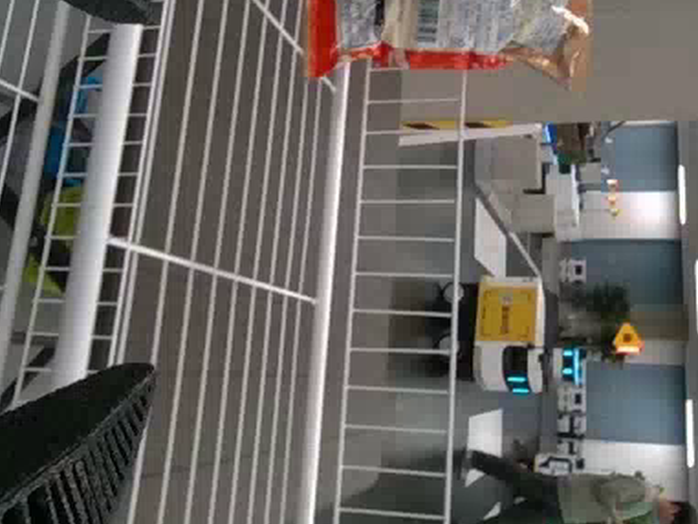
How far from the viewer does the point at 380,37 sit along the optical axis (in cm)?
48.7

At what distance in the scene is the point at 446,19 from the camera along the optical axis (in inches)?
18.92

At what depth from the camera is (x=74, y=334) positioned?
30.3 centimetres

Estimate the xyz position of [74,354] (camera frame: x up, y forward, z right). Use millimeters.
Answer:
(-36, 304, -107)

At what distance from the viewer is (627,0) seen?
1506mm

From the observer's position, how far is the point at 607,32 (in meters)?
1.638

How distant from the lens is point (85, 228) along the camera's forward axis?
30.9 cm

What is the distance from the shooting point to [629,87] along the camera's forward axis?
192.8 cm

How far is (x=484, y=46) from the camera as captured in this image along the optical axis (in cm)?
48.4

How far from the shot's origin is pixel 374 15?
1.599 feet
